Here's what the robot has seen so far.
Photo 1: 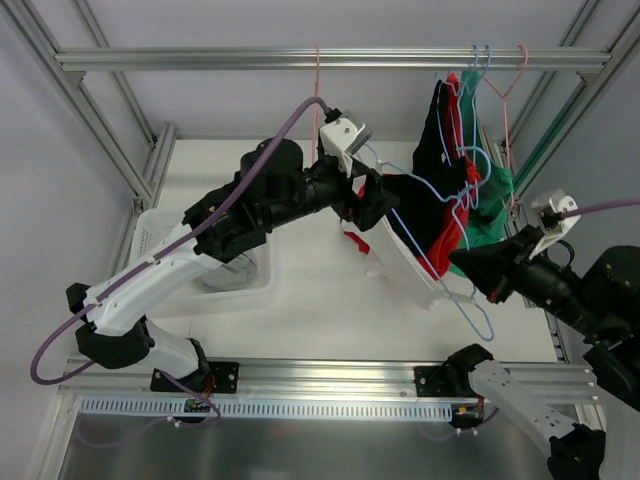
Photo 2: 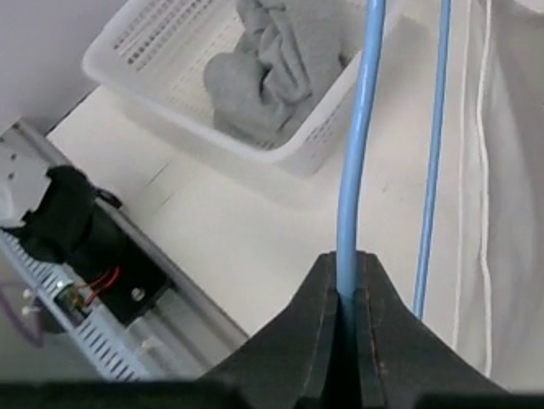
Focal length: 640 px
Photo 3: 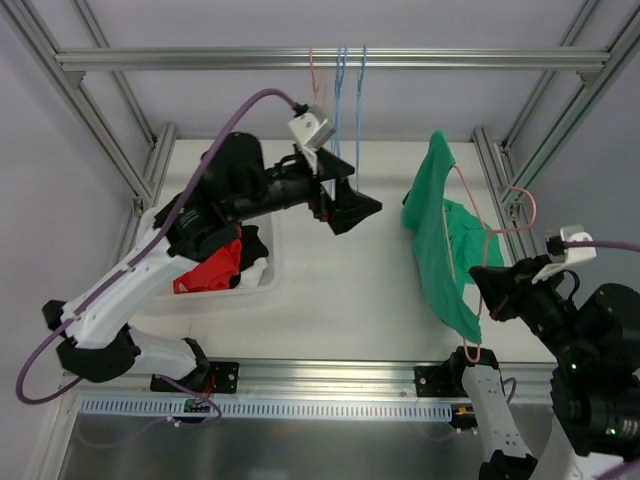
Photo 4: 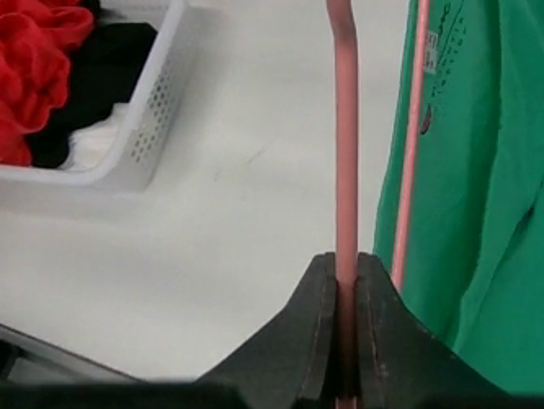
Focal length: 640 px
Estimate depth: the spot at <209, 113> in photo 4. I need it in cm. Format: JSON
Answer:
{"estimate_cm": 69.8}
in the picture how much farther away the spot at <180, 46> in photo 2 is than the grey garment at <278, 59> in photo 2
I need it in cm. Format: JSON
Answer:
{"estimate_cm": 16.1}
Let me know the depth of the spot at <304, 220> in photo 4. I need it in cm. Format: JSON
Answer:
{"estimate_cm": 60.2}
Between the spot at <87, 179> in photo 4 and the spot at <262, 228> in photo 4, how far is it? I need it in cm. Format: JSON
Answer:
{"estimate_cm": 16.2}
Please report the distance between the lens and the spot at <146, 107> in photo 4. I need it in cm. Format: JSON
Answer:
{"estimate_cm": 63.7}
